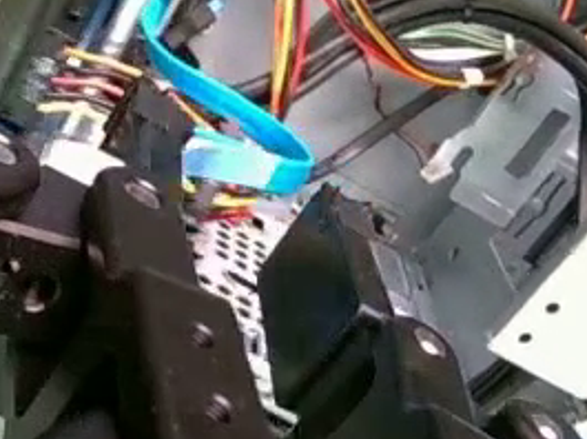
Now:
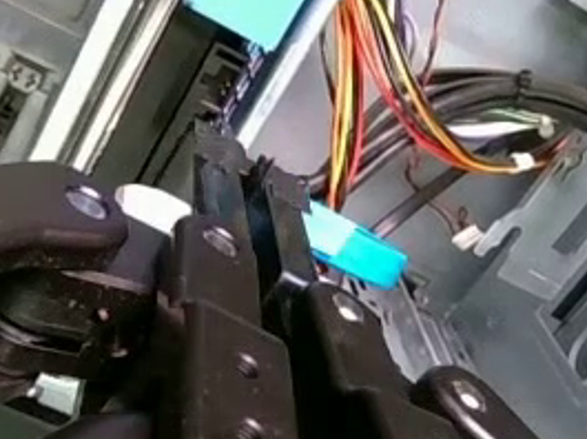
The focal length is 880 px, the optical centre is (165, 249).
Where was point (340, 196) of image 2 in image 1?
[283, 103]
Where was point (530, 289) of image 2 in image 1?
[484, 215]
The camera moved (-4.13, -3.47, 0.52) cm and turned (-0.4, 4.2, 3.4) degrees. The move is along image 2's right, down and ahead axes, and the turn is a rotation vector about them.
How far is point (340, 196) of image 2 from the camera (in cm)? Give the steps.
In image 1: (283, 103)
Lens distortion: small
Corrected for the turn = (283, 103) rotated by (0.4, -4.2, -3.4) degrees = (209, 93)
Shift in x = 209 − 340 = -131 px
Pixels from centre = 209 − 165 = 44 px
Depth = (focal length × move right − pixels from centre × move ahead) / shift = (880 × (-4.13) − 44 × 0.52) / (-131) = (-3634.4 − 22.88) / (-131) = -3657.28 / (-131) = 27.9 cm
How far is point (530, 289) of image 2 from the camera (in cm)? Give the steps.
In image 1: (484, 215)
Lens distortion: small
Corrected for the turn = (484, 215) rotated by (0.4, -4.2, -3.4) degrees = (410, 193)
Shift in x = 410 − 530 = -120 px
Pixels from centre = 410 − 165 = 245 px
Depth = (focal length × move right − pixels from centre × move ahead) / shift = (880 × (-4.13) − 245 × 0.52) / (-120) = (-3634.4 − 127.4) / (-120) = -3761.8 / (-120) = 31.3 cm
